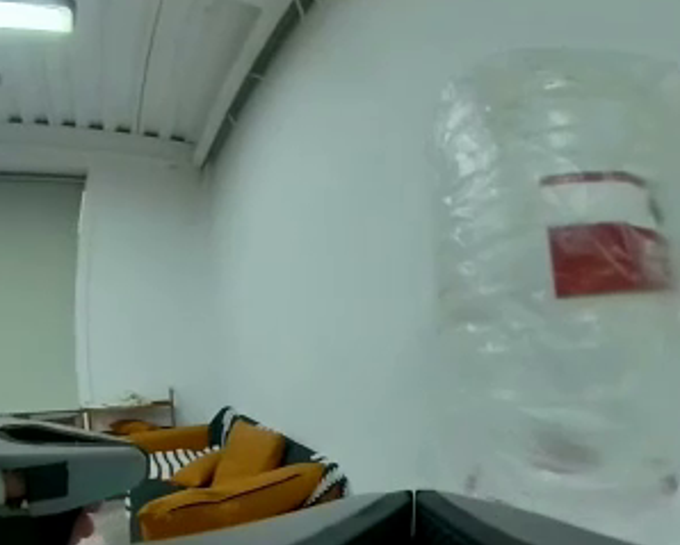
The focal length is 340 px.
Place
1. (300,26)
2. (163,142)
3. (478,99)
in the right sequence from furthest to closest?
(163,142) > (300,26) > (478,99)

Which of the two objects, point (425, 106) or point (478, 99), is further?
point (425, 106)

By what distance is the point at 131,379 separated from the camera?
289.4 centimetres

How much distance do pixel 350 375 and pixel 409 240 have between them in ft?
1.383

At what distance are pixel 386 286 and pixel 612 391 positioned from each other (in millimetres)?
638

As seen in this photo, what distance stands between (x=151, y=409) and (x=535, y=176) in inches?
138.52

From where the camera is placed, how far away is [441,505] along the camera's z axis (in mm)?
80

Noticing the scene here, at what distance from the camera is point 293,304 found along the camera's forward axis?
1316 mm

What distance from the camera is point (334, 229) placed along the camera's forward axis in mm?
1096

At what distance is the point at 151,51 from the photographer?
2.228m

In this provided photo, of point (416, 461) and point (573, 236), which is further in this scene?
point (416, 461)

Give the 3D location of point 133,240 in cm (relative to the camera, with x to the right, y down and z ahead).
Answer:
(-197.3, -33.9, 320.7)

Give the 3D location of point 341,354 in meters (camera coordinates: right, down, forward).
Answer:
(-0.001, 0.241, 1.003)

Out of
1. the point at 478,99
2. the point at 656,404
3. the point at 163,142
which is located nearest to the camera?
the point at 656,404

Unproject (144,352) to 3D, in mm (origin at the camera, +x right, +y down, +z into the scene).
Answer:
(-1810, 677, 3015)

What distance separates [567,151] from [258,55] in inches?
99.27

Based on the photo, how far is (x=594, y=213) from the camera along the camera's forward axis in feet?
0.818

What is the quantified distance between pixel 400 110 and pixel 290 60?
1.162 m

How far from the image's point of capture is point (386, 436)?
789 millimetres

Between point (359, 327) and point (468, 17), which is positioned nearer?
point (468, 17)

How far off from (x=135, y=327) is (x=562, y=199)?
3.500m

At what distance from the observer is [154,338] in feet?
10.105

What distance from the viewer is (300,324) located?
1253mm
